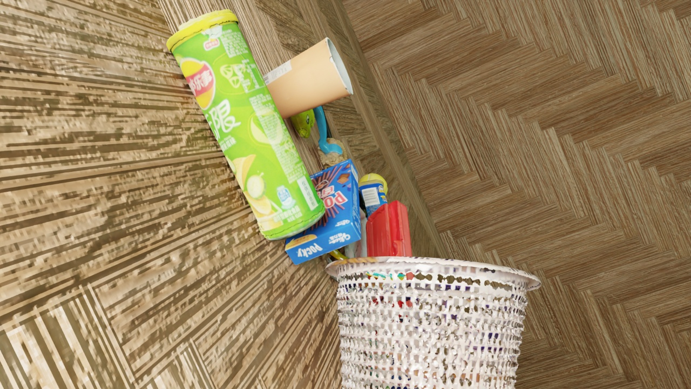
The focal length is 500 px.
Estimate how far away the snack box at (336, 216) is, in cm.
61.1
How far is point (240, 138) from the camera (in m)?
0.454
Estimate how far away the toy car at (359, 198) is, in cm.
81.5
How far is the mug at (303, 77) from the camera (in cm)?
64.6
